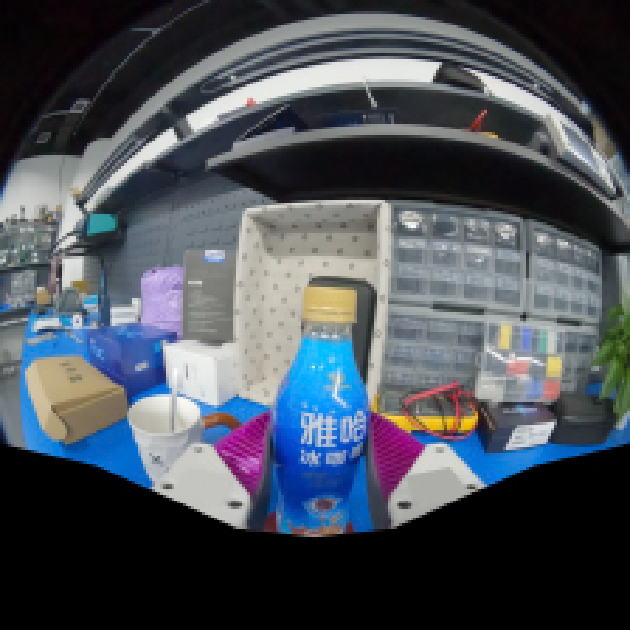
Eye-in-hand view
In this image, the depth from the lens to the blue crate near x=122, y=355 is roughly 424 mm.
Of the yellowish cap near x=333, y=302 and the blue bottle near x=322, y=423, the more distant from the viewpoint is the yellowish cap.
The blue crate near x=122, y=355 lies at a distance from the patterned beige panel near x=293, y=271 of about 465 mm.
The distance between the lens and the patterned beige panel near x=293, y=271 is 576 mm.
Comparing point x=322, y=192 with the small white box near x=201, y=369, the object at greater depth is point x=322, y=192.
